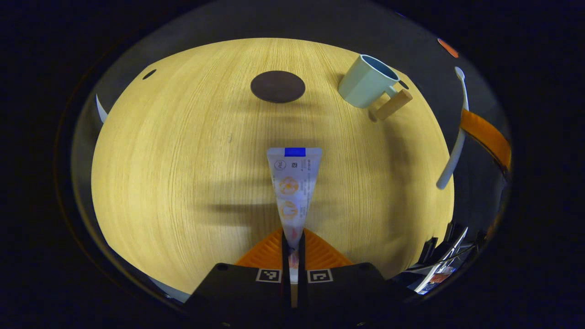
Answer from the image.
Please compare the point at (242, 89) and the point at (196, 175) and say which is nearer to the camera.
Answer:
the point at (196, 175)
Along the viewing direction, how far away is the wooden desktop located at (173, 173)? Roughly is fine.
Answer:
162 millimeters
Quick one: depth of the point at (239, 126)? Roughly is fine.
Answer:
189 millimeters
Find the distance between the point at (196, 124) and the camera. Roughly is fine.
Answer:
181 millimeters
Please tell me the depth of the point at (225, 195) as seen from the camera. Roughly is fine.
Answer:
168 millimeters
